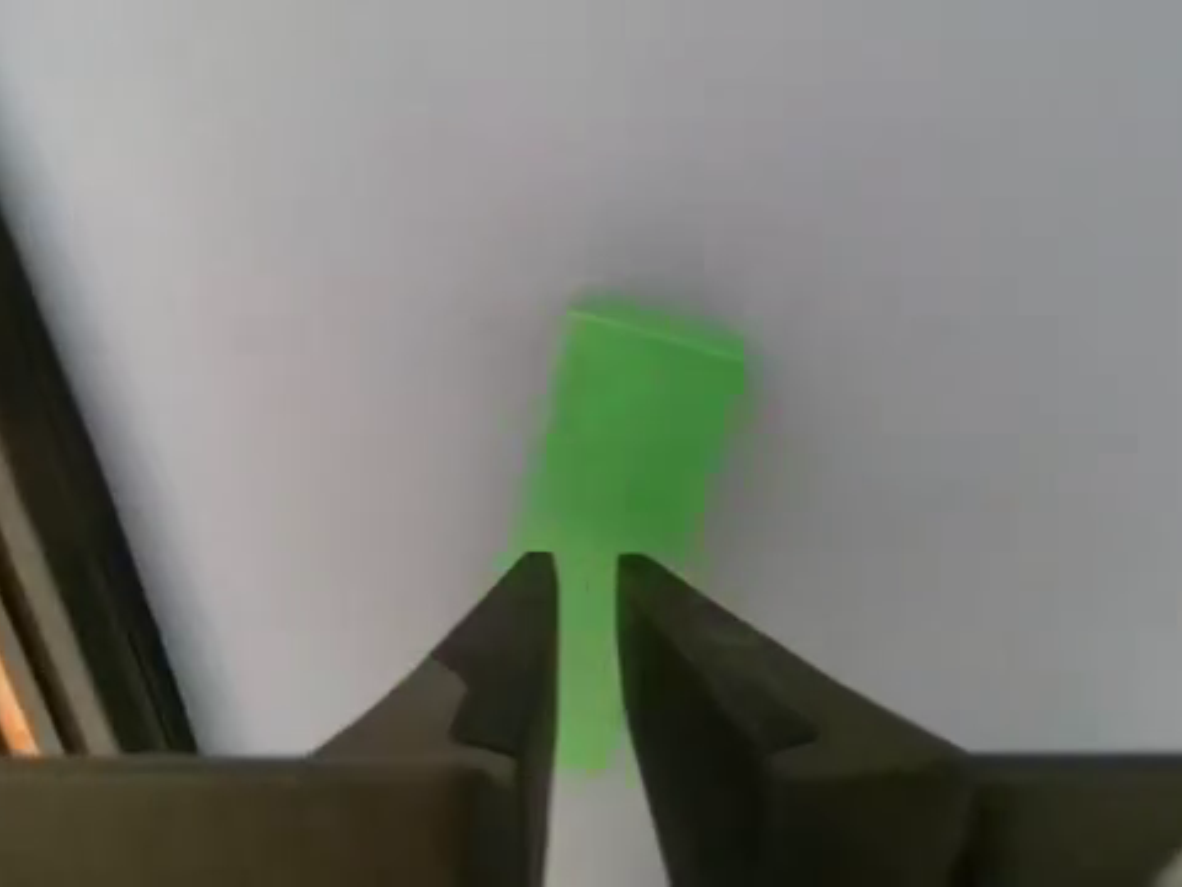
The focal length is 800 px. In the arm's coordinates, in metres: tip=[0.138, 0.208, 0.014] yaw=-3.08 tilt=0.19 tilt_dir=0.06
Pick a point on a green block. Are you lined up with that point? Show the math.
Green block: at (651, 370)
Going straight down, the gripper lands at: (602, 521)
Gap right in the image ≈ 0.007 m
Gap up in the image ≈ 0.026 m
Image right, in the arm's axes = (cos(yaw), sin(yaw)) = (cos(-3.08), sin(-3.08)) = (-0.998, -0.062)
Image up, in the arm's axes = (-sin(yaw), cos(yaw)) = (0.062, -0.998)
Move = gap right * image right + gap up * image up = 0.007 * (-0.998, -0.062) + 0.026 * (0.062, -0.998) = (-0.005, -0.026) m
Goal = tip + move = (0.138, 0.208) + (-0.005, -0.026) = (0.133, 0.182) m
Distance to move = sqrt((-0.005)^2 + (-0.026)^2) = 0.026 m
Lined up (within 0.02 m)? 0.026 >= 0.02, so no
